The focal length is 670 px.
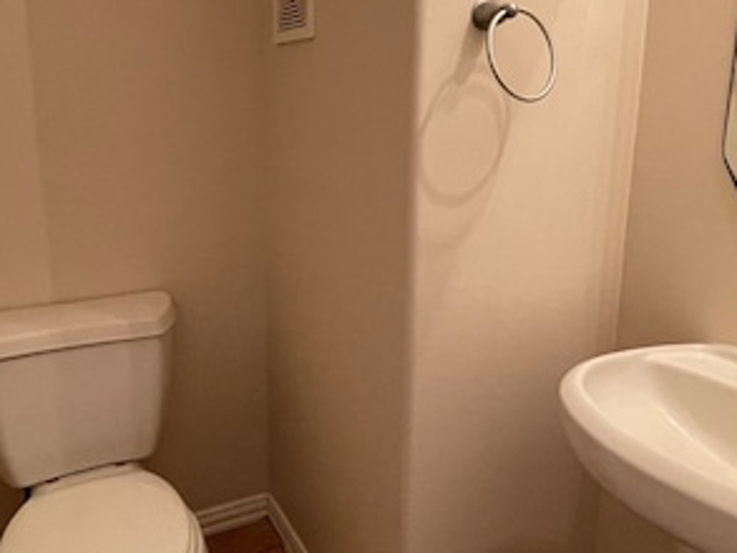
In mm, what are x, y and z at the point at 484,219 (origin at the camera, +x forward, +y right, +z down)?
(1156, 206, -103)

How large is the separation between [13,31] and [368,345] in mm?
1015

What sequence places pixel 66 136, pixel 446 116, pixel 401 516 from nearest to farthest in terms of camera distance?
pixel 446 116 → pixel 401 516 → pixel 66 136

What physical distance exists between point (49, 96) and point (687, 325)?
4.66 feet

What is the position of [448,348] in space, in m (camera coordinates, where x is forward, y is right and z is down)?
(1.19, 0.15, 0.12)

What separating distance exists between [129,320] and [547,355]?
0.92m

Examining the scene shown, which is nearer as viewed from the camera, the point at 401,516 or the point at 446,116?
the point at 446,116

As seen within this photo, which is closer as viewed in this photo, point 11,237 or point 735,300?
point 735,300

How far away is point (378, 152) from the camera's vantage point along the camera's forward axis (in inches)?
45.7

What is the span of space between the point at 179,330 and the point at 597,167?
3.67 feet

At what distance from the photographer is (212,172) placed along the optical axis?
5.58ft

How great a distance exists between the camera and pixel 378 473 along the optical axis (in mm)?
1330

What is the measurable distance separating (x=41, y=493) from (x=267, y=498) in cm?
74

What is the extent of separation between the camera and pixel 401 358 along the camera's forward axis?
118 cm

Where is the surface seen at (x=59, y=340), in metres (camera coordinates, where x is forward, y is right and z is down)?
(1.47, -0.65, 0.13)

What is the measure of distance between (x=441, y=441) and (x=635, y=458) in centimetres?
45

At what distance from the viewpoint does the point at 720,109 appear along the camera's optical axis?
3.65 feet

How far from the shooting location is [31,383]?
1467 mm

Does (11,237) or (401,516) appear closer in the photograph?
(401,516)

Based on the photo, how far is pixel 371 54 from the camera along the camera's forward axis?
1.15m

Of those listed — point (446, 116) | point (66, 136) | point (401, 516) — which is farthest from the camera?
point (66, 136)

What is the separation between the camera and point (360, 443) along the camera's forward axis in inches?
54.7

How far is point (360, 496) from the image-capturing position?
4.68 feet
